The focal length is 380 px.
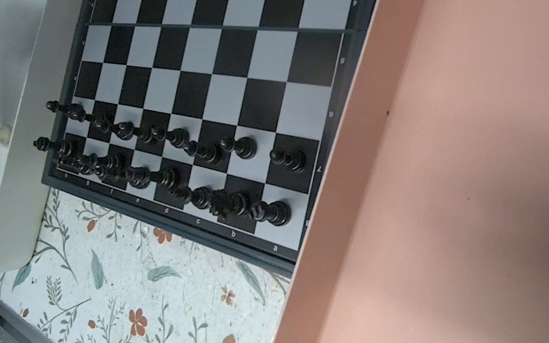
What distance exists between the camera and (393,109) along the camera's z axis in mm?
197

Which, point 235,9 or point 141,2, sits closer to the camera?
point 235,9

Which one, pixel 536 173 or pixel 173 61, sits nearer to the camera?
pixel 536 173

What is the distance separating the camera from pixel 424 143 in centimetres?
18.7

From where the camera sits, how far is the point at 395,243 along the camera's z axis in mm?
188

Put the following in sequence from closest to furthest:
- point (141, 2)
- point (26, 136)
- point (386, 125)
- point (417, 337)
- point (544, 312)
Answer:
1. point (544, 312)
2. point (417, 337)
3. point (386, 125)
4. point (141, 2)
5. point (26, 136)

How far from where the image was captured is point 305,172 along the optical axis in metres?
0.200

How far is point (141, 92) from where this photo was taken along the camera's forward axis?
0.273m

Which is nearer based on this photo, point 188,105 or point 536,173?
point 536,173

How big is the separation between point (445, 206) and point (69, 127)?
0.922 feet

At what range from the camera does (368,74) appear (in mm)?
175

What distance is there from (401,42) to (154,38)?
17.1 centimetres

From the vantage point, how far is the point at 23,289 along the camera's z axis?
351 mm

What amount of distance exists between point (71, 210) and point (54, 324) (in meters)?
0.087

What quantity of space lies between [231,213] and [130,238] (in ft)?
0.390

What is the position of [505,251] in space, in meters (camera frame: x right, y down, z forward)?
(0.104, 0.034, 0.162)

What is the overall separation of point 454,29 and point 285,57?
9.0cm

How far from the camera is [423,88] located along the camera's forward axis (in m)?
0.191

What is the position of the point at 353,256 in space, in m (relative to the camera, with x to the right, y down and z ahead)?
(0.042, 0.042, 0.199)

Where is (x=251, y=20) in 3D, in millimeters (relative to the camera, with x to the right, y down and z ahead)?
(-13, -85, 231)

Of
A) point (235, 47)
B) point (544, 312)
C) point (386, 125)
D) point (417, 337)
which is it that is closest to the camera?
point (544, 312)

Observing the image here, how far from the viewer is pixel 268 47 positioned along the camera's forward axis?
222 mm
